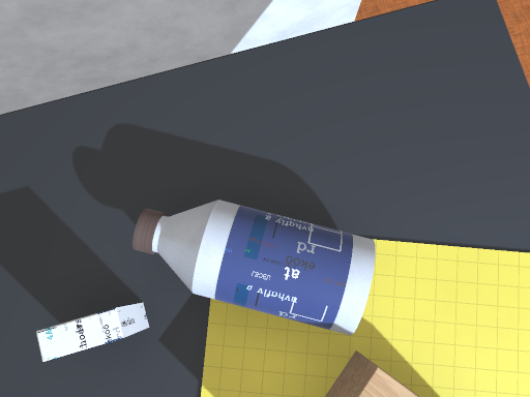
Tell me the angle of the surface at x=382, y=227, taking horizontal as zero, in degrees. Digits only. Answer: 0
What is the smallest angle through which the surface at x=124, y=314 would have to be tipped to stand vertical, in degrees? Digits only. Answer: 0
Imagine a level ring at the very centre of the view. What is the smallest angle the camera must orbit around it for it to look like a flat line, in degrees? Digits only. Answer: 81
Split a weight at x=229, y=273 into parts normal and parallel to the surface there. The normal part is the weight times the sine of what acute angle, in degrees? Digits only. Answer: 65
